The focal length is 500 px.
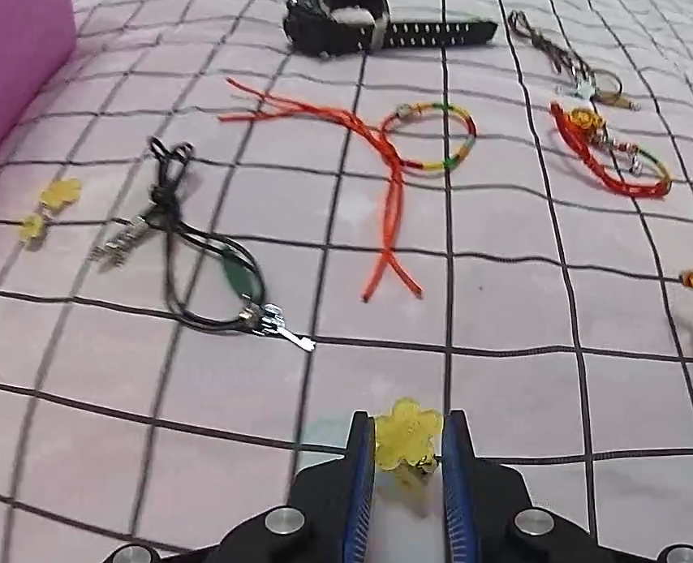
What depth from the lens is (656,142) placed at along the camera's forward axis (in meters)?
0.242

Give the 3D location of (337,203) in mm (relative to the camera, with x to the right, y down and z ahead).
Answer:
(-4, -32, 204)

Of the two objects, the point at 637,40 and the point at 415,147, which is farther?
the point at 637,40

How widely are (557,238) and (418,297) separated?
68 mm

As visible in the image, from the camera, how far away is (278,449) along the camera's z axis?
0.146 m

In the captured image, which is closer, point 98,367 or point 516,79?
point 98,367

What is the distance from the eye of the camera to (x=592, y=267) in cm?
18.5

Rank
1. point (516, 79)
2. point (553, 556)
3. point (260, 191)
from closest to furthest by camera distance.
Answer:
point (553, 556), point (260, 191), point (516, 79)

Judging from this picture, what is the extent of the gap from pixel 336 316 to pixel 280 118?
0.116 m

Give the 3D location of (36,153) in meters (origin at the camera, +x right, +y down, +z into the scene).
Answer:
(-0.171, -0.070, 0.227)

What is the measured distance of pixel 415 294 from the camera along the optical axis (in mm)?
179

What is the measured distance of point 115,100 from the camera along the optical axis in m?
0.249

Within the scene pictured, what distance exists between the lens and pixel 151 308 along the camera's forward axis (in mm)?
172

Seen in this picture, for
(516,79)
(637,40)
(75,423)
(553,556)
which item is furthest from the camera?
(637,40)

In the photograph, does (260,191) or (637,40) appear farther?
(637,40)

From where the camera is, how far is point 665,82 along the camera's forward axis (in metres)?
0.284

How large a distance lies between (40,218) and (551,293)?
22.2 cm

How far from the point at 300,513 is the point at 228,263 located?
0.393 ft

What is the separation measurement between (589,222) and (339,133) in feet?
0.403

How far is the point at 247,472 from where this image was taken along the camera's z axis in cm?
14.2

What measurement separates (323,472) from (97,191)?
176 mm

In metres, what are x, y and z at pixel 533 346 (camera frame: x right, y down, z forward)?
(0.065, 0.023, 0.165)

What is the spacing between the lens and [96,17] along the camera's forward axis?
1.076ft
